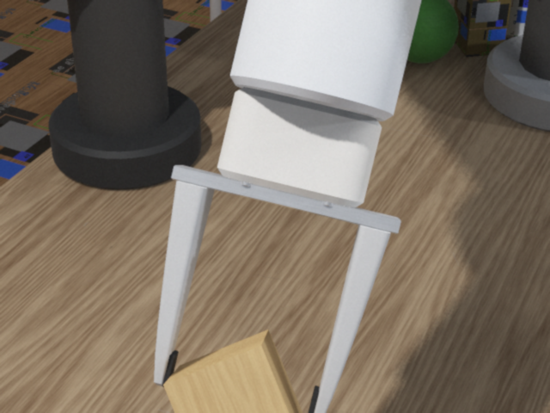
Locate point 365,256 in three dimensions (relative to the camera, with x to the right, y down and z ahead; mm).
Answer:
(36, 20, 418)

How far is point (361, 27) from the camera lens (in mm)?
401

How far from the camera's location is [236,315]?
702 mm

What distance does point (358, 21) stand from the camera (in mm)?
400

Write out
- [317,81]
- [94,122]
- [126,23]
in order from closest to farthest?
[317,81]
[126,23]
[94,122]

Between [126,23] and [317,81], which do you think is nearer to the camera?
[317,81]

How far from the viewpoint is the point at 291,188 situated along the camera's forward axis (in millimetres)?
424

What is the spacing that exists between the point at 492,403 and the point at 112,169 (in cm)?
34.1

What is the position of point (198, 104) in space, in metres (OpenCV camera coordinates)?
(-0.067, -0.090, 0.933)

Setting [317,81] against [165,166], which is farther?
[165,166]

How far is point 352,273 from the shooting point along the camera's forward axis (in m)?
0.419

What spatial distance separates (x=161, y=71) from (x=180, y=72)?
17.1 centimetres

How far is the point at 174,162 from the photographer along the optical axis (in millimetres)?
824

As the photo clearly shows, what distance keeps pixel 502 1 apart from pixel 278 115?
0.621m

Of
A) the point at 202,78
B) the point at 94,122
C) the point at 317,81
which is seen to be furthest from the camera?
the point at 202,78

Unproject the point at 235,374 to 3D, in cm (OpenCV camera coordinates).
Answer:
(-1.6, 6.7, 41.8)

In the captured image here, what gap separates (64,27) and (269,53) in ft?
8.274

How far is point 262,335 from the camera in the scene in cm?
44.9

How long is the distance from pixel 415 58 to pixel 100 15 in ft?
1.104

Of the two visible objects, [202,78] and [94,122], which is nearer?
[94,122]

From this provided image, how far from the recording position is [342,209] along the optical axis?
424 mm

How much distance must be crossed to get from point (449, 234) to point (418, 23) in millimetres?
258

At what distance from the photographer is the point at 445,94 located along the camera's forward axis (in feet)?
3.126
